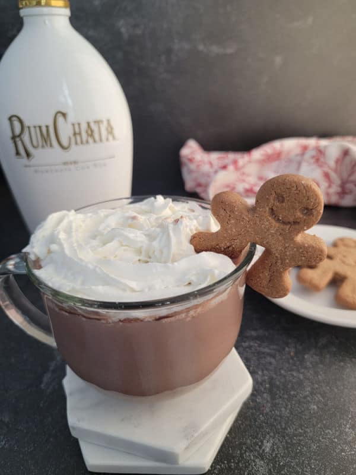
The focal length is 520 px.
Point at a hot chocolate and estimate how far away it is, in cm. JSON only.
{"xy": [137, 293], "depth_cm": 22.2}
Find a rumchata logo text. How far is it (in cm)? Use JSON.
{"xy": [57, 134], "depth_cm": 36.5}
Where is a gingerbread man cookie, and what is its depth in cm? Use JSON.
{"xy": [269, 230], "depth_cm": 23.8}
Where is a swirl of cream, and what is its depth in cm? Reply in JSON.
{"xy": [127, 250], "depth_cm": 24.7}
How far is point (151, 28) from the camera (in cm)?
50.3
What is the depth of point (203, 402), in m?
0.266
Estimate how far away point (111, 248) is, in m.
0.247
